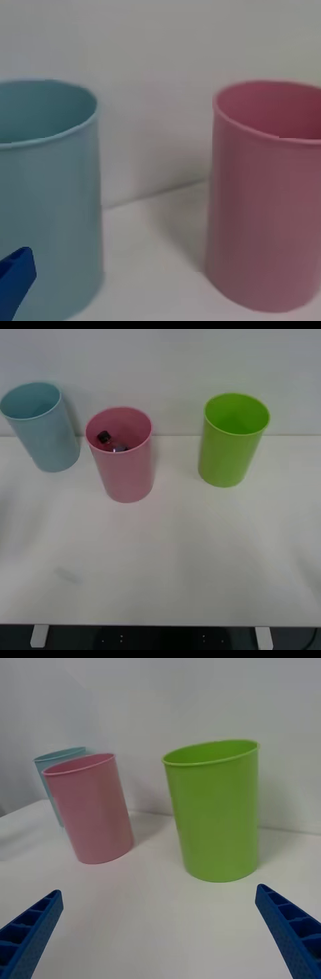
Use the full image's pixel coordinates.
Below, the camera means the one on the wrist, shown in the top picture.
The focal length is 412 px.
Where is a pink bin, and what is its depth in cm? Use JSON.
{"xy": [283, 194], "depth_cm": 38.6}
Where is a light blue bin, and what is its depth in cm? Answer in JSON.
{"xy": [18, 200], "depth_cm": 35.4}
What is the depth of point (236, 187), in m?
0.406
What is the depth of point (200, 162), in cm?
68.1
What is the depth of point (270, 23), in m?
0.638
